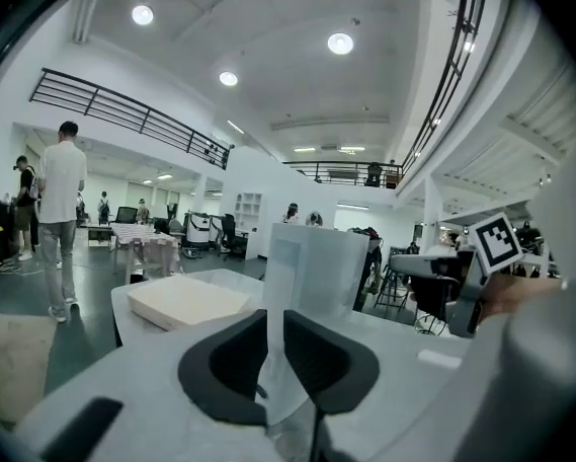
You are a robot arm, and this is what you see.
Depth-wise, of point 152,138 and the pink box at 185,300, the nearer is the pink box at 185,300.
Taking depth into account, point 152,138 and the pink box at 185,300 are 4.6 meters apart.
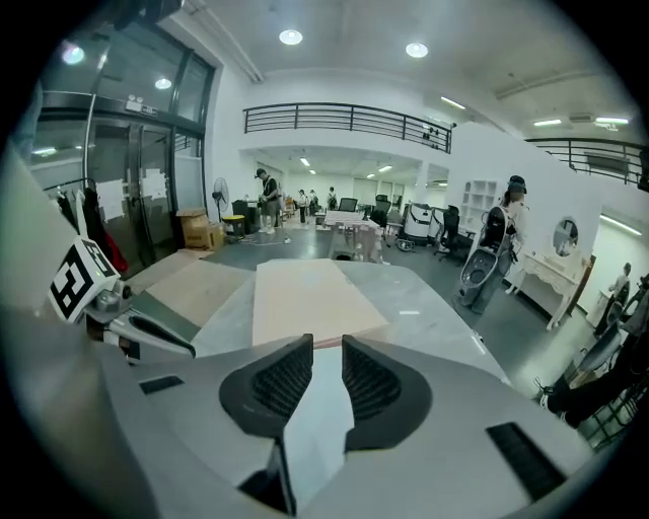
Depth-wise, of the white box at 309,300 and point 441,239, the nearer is the white box at 309,300.
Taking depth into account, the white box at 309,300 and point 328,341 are 0.1 meters apart.
